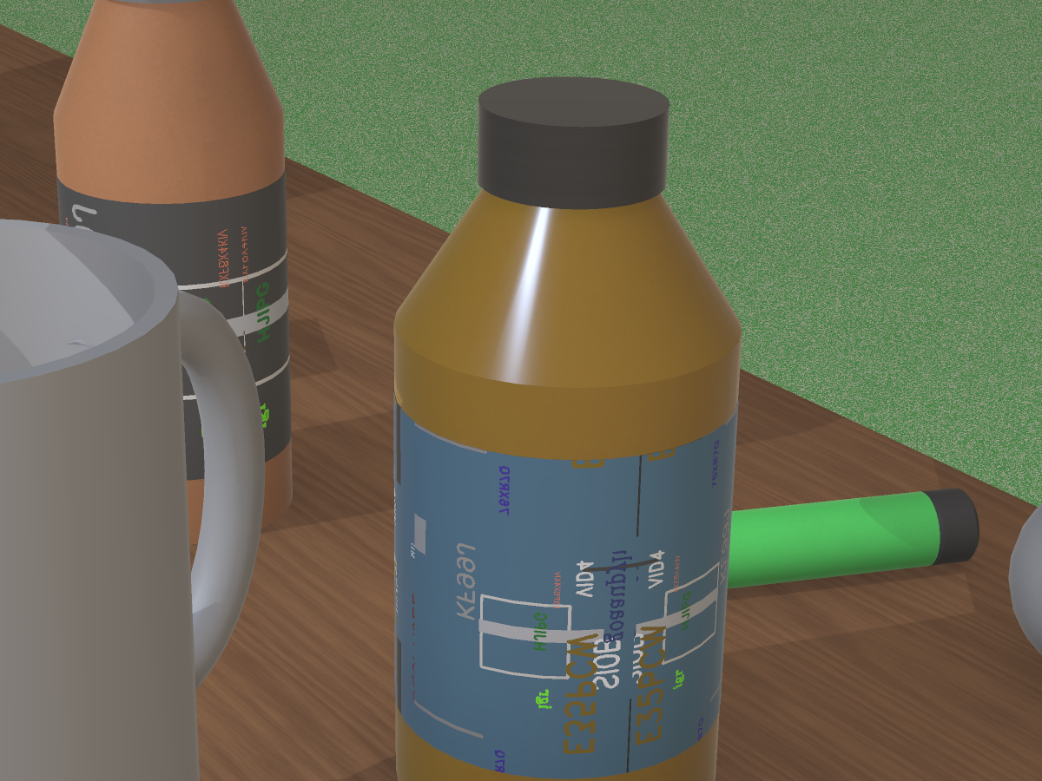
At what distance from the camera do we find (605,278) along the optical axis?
0.342 meters

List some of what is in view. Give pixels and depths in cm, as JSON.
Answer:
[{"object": "bottle", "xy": [563, 460], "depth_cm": 34.3}]

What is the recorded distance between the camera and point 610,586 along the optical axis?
13.85 inches

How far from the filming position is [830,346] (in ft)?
8.899

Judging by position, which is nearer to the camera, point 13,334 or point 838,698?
point 13,334

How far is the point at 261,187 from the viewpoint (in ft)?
1.494

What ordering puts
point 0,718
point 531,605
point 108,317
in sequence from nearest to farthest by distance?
point 0,718, point 108,317, point 531,605

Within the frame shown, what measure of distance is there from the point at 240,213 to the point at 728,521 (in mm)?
136

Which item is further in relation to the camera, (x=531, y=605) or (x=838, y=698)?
(x=838, y=698)

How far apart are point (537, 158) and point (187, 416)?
5.84 inches

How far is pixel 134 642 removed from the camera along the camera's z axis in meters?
0.301

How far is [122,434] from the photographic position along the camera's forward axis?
289 mm

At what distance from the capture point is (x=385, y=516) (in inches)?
19.23

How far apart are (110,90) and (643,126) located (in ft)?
0.471

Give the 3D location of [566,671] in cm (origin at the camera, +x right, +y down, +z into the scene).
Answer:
(0.7, 4.5, 35.7)

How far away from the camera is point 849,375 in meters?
2.627

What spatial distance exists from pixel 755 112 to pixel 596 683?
3.398m

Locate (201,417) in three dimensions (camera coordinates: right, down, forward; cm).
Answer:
(-5.2, 0.4, 36.6)
